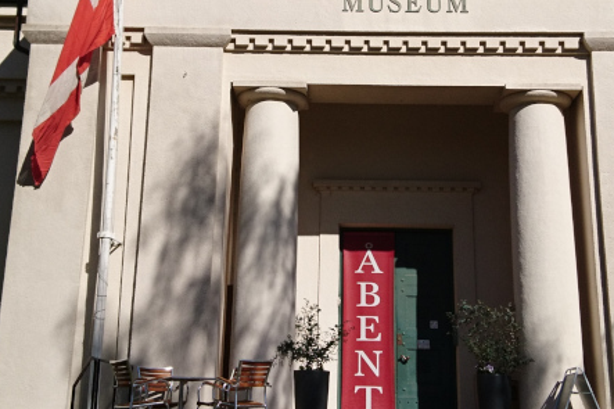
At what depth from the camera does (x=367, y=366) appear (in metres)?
13.7

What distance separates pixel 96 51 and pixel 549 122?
5.75 m

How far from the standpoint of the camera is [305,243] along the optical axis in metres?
14.1

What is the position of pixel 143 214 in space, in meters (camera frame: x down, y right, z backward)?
(0.11, -1.94, -12.06)

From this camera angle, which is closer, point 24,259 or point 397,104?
point 24,259

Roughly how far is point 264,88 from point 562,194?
3.94 m

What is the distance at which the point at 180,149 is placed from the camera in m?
12.3

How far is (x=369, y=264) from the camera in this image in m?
14.1

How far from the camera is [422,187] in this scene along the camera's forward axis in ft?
46.6

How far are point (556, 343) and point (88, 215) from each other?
5.75 metres

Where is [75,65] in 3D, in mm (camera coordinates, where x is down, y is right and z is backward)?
(-1623, -2699, -11733)

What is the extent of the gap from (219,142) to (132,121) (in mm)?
1149

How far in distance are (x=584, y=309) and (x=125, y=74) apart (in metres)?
6.43

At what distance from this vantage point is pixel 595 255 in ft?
39.5

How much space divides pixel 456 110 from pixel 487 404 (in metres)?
4.73

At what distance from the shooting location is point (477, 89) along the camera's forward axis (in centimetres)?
1270

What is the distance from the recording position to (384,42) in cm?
1270

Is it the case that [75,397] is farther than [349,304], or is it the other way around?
[349,304]

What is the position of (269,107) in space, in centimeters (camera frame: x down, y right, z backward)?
(-123, -47, -1270)

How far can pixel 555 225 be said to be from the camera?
12192 mm
